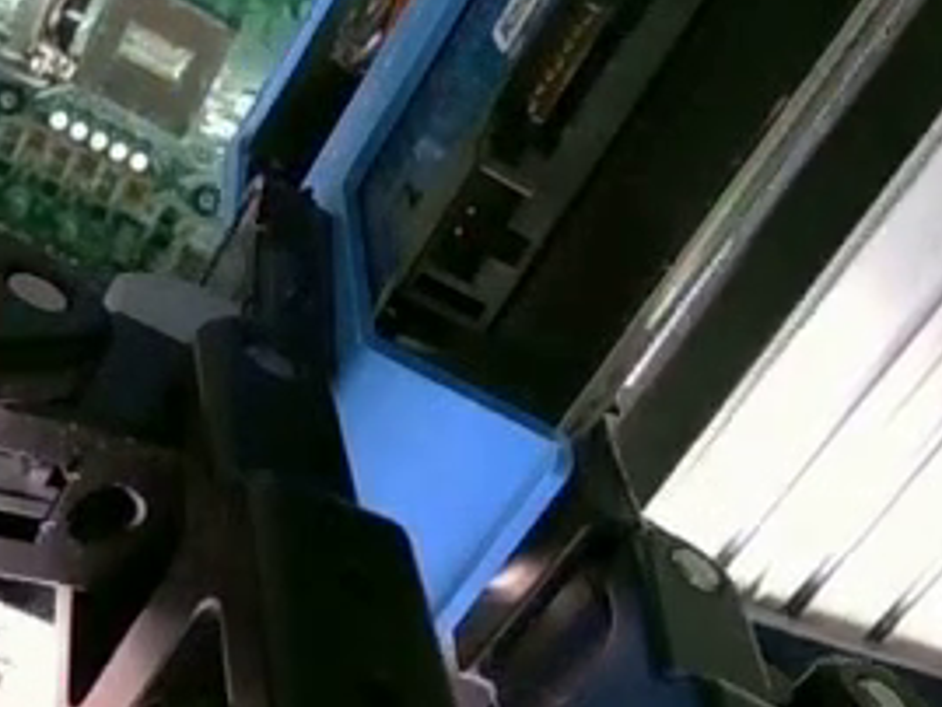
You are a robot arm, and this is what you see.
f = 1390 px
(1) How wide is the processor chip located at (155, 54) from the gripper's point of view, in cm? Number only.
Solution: 4.2
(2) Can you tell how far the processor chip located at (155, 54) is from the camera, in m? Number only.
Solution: 0.457
